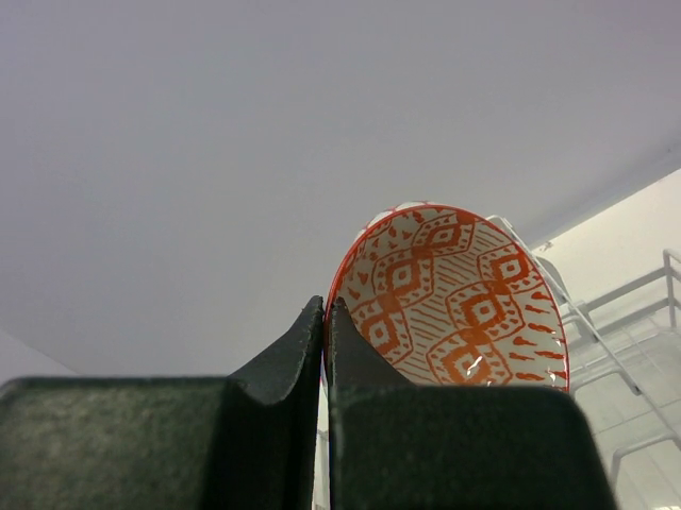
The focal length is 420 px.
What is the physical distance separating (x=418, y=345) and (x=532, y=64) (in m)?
0.437

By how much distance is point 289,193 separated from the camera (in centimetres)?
53.1

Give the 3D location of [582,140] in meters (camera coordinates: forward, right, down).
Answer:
(0.560, 0.321, -0.160)

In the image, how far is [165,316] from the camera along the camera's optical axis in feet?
2.000

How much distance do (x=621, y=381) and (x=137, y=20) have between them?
62.1 cm

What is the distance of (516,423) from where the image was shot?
0.107 feet

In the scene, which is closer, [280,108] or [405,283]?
[405,283]

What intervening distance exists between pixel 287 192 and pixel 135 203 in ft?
0.608

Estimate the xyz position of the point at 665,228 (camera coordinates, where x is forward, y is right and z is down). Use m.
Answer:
(0.524, 0.407, -0.038)

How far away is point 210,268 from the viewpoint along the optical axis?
0.574 meters

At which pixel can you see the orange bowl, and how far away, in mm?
(459, 303), 205 mm

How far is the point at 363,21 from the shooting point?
0.432 m

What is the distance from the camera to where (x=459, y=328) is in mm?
206

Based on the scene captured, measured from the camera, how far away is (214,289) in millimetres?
596

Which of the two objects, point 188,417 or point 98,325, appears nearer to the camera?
point 188,417

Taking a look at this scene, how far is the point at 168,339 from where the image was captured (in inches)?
25.06

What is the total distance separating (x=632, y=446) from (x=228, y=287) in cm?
51.0

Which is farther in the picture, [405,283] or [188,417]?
[405,283]
